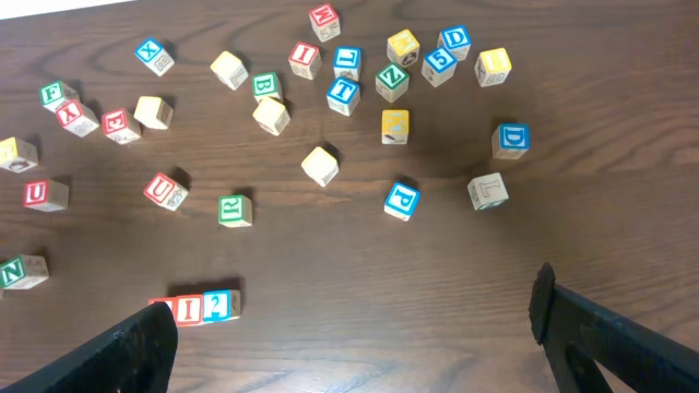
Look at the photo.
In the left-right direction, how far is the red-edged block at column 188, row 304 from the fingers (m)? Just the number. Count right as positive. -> -0.168
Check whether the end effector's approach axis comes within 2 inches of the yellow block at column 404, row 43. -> No
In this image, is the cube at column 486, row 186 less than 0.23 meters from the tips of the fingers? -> No
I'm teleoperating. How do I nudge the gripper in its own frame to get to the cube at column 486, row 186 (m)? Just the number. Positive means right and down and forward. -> (0.148, 0.077, 0.277)
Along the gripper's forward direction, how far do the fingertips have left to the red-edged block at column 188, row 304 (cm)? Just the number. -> 21.8
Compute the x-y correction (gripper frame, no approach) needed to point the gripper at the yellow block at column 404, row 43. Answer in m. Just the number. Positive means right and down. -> (0.069, -0.061)
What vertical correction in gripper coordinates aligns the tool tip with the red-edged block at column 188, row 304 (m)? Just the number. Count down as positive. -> 0.189
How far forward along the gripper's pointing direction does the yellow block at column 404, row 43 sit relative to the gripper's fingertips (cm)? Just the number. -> 40.4
